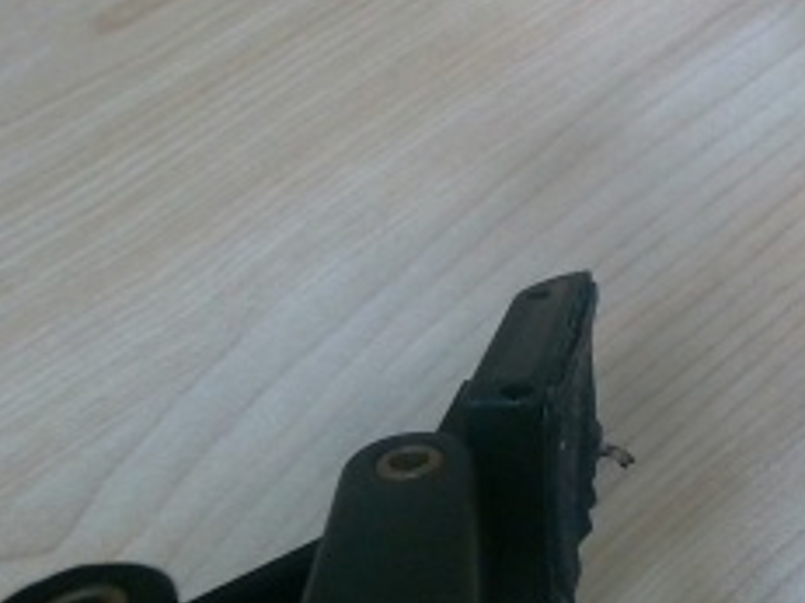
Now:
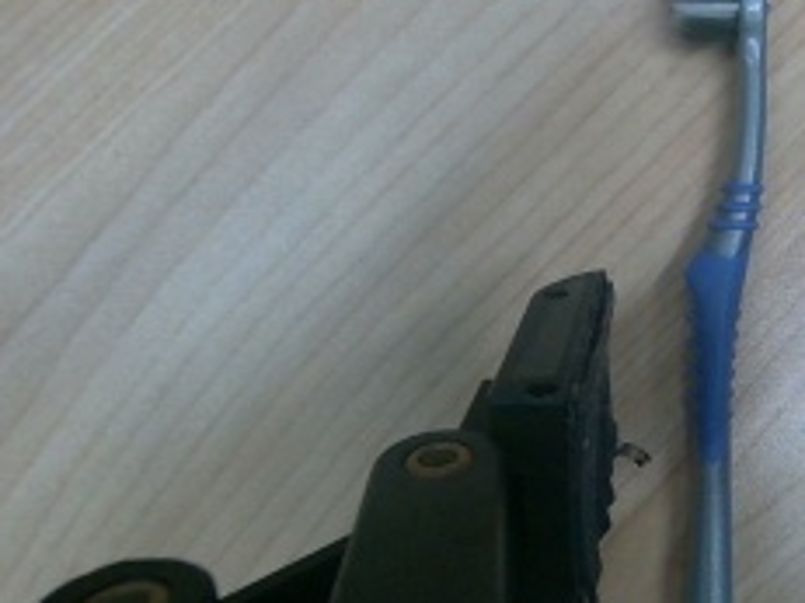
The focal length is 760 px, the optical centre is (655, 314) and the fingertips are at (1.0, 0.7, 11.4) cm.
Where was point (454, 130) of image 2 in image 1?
[666, 242]
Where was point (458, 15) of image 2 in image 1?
[675, 159]
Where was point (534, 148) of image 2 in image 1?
[726, 262]
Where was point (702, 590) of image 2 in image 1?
out of view
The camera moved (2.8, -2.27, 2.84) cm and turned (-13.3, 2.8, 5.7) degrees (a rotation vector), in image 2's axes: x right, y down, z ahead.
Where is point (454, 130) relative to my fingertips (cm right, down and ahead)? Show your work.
Match in image 1: (666, 242)
Lens distortion: small
With the camera's turn undone = (666, 242) rotated by (13.3, -2.8, -5.7) degrees = (612, 58)
Parallax in x = 612 − 454 = 158 px
Pixels from centre = 612 − 655 = -43 px
Depth = (focal length × move right − pixels from centre × move ahead) ÷ parallax = (760 × 2.8 − (-43) × 2.84) ÷ 158 = (2128 − (-122.12)) ÷ 158 = 2250.12 ÷ 158 = 14.2 cm
Right of the camera = (x − centre x) × depth ÷ focal length = (454 − 655) × 14.2 ÷ 760 = -3.8 cm
Down from the camera = (y − centre y) × depth ÷ focal length = (130 − 314) × 14.2 ÷ 760 = -3.4 cm
Offset = (right, down, depth) − fingertips = (-3.8, -3.4, 14.2) − (1.0, 0.7, 11.4) = (-4.8, -4.1, 2.8) cm
Between the fingers? no
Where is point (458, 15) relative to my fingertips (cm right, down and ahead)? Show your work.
Match in image 1: (675, 159)
Lens distortion: small
With the camera's turn undone = (675, 159) rotated by (13.3, -2.8, -5.7) degrees = (612, -37)
Parallax in x = 612 − 458 = 154 px
Pixels from centre = 612 − 655 = -43 px
Depth = (focal length × move right − pixels from centre × move ahead) ÷ parallax = (760 × 2.8 − (-43) × 2.84) ÷ 154 = (2128 − (-122.12)) ÷ 154 = 2250.12 ÷ 154 = 14.6 cm
Right of the camera = (x − centre x) × depth ÷ focal length = (458 − 655) × 14.6 ÷ 760 = -3.8 cm
Down from the camera = (y − centre y) × depth ÷ focal length = (15 − 314) × 14.6 ÷ 760 = -5.7 cm
Offset = (right, down, depth) − fingertips = (-3.8, -5.7, 14.6) − (1.0, 0.7, 11.4) = (-4.8, -6.4, 3.2) cm
Between the fingers? no
